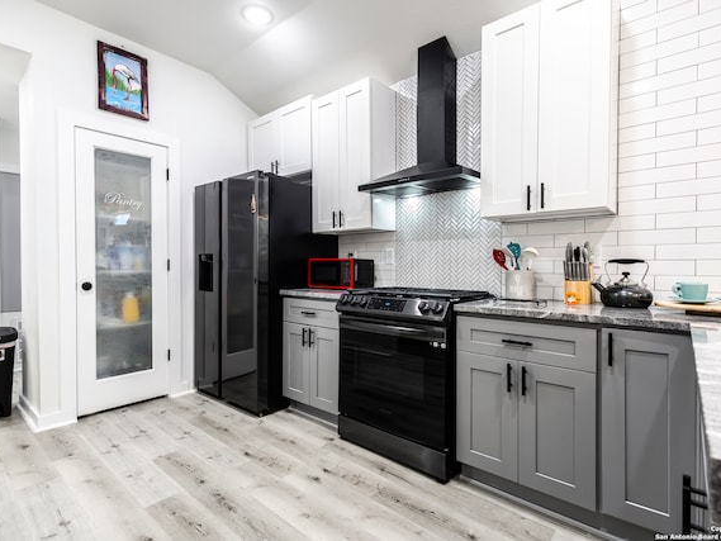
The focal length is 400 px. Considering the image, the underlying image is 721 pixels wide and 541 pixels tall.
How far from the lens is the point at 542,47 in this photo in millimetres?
2147

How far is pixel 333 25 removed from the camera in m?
2.97

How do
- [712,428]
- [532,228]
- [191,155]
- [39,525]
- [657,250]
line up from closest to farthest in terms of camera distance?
[712,428]
[39,525]
[657,250]
[532,228]
[191,155]

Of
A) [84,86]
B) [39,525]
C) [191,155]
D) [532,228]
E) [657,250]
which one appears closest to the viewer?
[39,525]

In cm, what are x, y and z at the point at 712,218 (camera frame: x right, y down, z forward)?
(171, -25, 197)

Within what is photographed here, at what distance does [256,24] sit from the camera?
3.10m

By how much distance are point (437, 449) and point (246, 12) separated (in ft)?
10.6

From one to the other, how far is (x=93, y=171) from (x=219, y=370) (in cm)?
182

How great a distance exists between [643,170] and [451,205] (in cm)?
115

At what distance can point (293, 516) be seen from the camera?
185cm

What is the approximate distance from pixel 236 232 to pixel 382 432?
6.13ft

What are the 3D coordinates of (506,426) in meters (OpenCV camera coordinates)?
(0.71, 0.76, 1.97)

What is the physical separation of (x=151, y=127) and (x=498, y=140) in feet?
9.17

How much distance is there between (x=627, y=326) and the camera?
1.63 metres

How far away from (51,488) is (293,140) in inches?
114

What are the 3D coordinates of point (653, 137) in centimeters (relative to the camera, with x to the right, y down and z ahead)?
(153, -70, 212)

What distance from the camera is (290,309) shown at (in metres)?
3.12

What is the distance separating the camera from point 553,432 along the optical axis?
5.98 ft

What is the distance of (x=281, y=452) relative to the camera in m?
2.46

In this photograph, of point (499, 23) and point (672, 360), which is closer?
point (672, 360)

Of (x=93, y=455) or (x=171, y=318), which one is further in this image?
(x=171, y=318)

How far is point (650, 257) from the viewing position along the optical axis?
2130 mm

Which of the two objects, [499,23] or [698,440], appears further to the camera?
[499,23]
